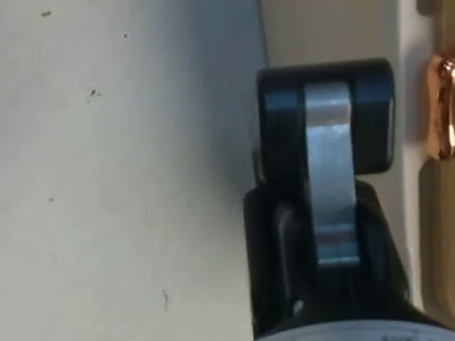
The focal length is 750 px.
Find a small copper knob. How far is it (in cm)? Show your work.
Position in the image: (448, 69)
Endpoints: (449, 50), (449, 158)
Apparent size = 158 - 50 = 108 px
True size ≈ 4.1 cm
Distance = focal length · true size / apparent size = 750 · 4.1 / 108 = 28.5 cm
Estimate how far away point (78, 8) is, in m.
0.35
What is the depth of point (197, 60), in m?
0.39
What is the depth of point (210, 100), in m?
0.41
